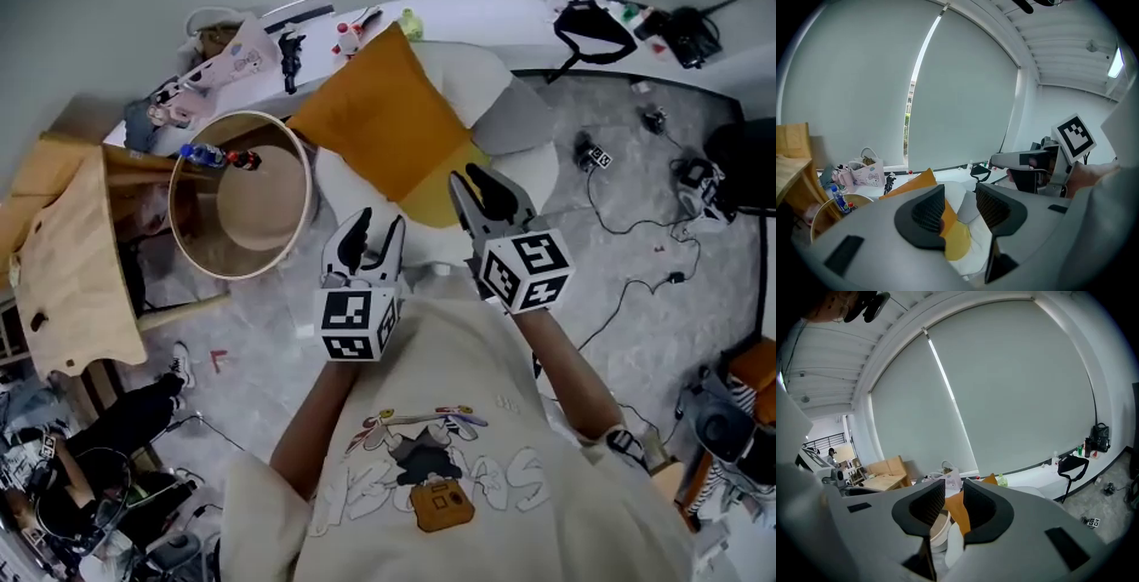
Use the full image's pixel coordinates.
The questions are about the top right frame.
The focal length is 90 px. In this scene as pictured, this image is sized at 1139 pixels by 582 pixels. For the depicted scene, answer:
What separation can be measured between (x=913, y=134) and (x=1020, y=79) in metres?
2.191

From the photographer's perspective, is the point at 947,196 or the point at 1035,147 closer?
the point at 947,196

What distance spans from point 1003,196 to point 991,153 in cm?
159.2

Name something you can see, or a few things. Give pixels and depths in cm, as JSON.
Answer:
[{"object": "tilted orange wedge", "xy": [916, 180], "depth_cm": 51.6}]

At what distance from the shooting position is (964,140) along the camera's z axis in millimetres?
1062

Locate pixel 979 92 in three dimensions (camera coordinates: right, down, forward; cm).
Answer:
(25.4, -64.5, 93.8)

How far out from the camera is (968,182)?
3.624ft

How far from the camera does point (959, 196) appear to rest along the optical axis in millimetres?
768

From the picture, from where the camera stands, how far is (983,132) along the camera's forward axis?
1.204 m

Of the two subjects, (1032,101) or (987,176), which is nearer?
(987,176)

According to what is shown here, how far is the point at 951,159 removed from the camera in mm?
1060

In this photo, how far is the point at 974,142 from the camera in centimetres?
116.9

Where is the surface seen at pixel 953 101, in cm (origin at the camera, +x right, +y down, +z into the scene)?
(-5.3, -44.7, 81.0)

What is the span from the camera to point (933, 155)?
891 millimetres

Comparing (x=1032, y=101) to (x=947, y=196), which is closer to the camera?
(x=947, y=196)

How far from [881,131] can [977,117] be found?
1.045 meters

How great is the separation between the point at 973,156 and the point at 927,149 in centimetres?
70.6

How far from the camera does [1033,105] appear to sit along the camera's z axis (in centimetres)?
157.7
